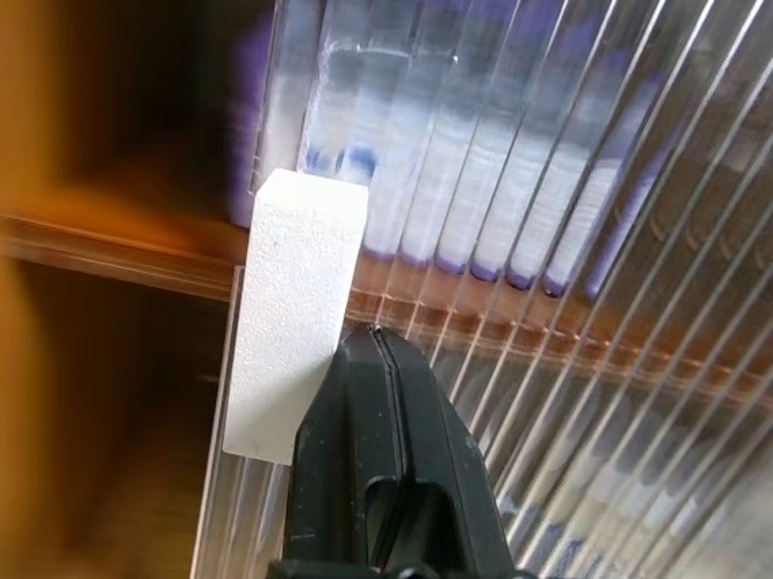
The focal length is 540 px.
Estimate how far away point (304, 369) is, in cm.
9.8
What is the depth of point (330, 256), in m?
0.092
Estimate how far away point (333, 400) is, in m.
0.081
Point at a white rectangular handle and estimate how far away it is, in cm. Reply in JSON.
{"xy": [295, 310], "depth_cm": 9.4}
